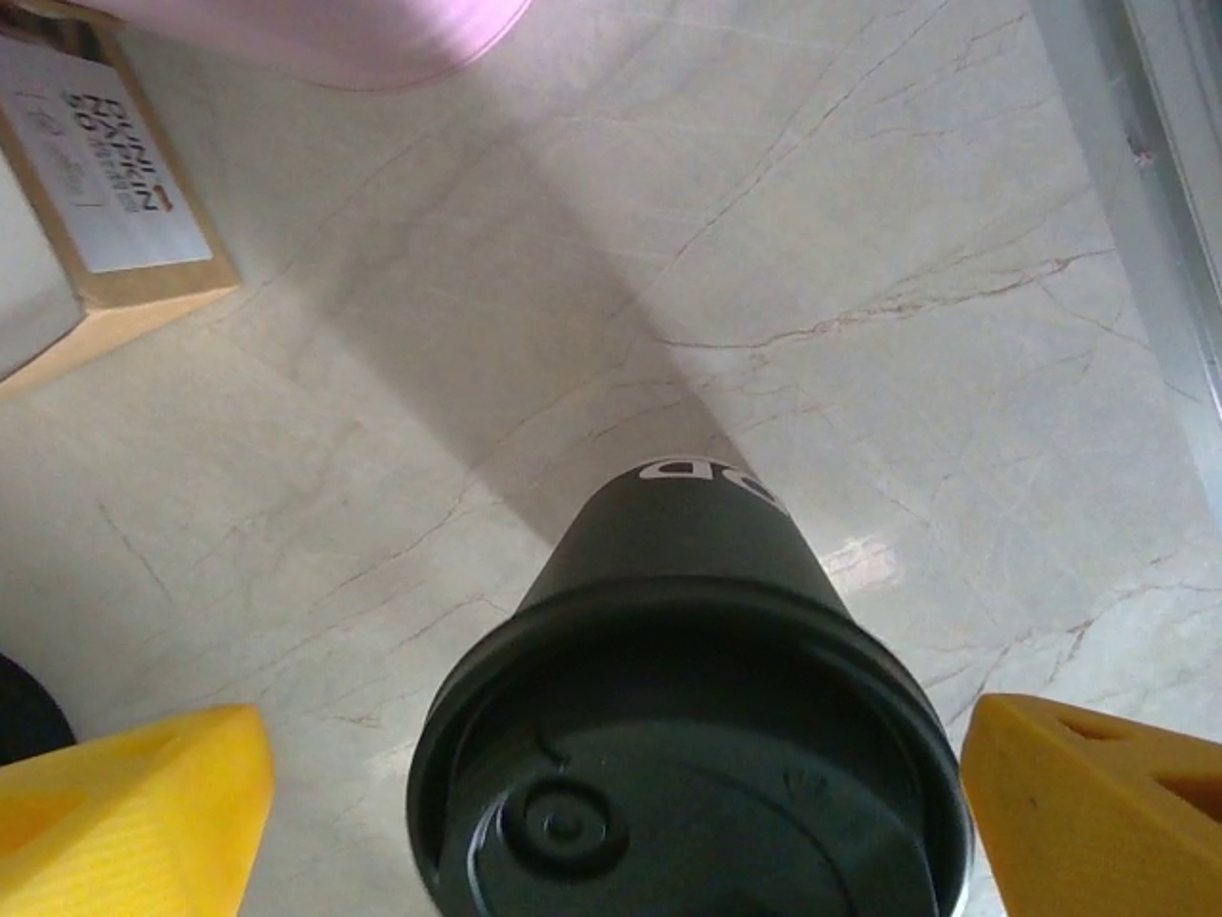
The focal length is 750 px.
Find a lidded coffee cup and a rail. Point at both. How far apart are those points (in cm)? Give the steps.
Lidded coffee cup: pixel (688, 765), depth ≈ 9.6 cm
Rail: pixel (1175, 172), depth ≈ 19.0 cm
Gap in the image plane ≈ 17.6 cm
Depth gap = 19.0 - 9.6 = 9.4 cm
Total distance = sqrt(gap in the image plane^2 + depth gap^2) = sqrt(17.6^2 + 9.4^2) = 20.0 cm
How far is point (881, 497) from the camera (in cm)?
21.1
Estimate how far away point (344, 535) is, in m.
0.232
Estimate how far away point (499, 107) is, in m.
0.189
